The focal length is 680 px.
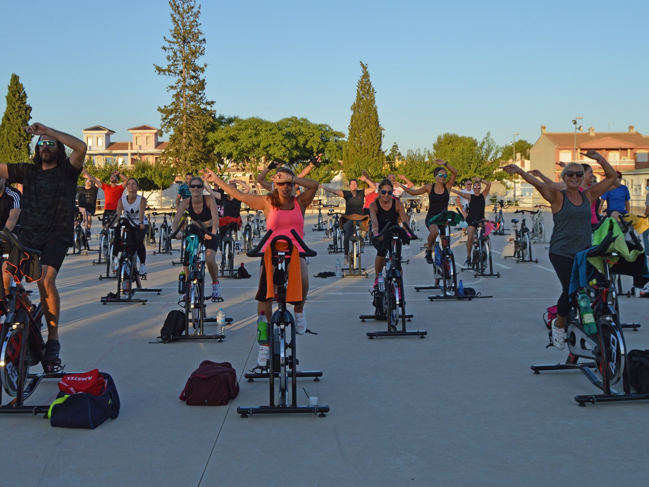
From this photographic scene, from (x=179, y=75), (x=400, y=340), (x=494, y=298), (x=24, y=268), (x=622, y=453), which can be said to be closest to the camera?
(x=622, y=453)

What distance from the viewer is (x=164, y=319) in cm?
941

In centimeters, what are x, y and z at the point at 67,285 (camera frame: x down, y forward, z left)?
(85, 1362, 522)

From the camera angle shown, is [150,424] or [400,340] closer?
[150,424]

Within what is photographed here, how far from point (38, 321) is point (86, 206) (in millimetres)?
12535

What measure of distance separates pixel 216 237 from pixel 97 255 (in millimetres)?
12189

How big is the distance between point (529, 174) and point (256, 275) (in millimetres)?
9610

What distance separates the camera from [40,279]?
18.4 ft

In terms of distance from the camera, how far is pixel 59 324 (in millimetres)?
9132

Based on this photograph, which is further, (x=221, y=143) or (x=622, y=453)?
(x=221, y=143)

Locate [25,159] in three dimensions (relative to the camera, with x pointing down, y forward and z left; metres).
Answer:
(-8.62, 68.45, 30.57)

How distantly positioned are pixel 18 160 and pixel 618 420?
71.4 meters

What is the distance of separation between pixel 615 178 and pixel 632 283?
7.09m

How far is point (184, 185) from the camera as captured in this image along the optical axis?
13.1 meters

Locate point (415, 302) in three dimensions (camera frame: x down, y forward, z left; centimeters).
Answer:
(95, 1106, -148)

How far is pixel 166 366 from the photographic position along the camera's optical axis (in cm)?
672

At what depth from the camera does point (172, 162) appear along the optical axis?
212 ft

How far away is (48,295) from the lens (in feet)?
18.9

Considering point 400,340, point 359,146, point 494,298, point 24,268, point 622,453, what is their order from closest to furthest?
1. point 622,453
2. point 24,268
3. point 400,340
4. point 494,298
5. point 359,146

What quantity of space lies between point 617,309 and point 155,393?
13.2 feet

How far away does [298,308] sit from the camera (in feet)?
18.6

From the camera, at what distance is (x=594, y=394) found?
5.66 m

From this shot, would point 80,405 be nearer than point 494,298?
Yes
